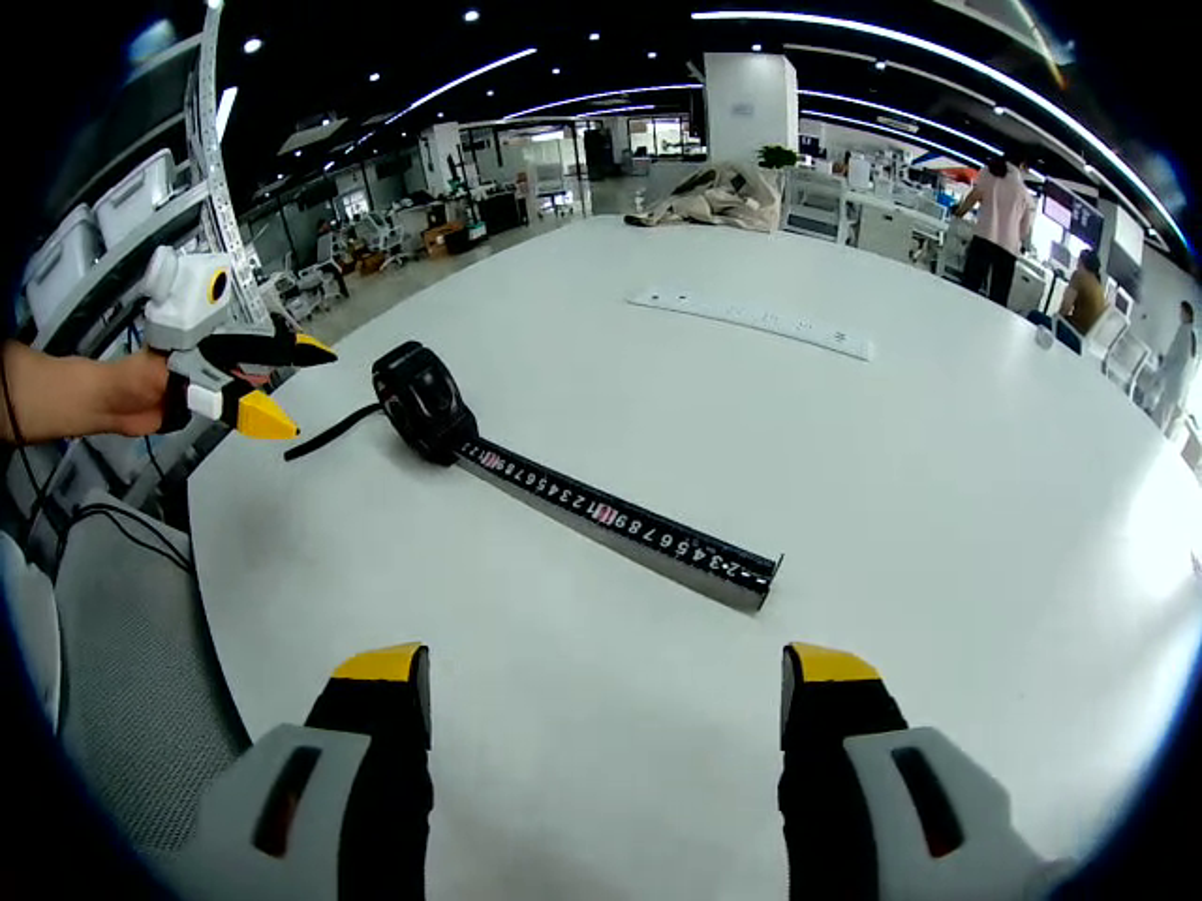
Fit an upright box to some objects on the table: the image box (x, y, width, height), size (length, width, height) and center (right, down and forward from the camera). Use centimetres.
black tape measure: [285, 342, 494, 268]; [36.3, 9.4, 8.1]; [-7.7, 0.0, 23.8] cm

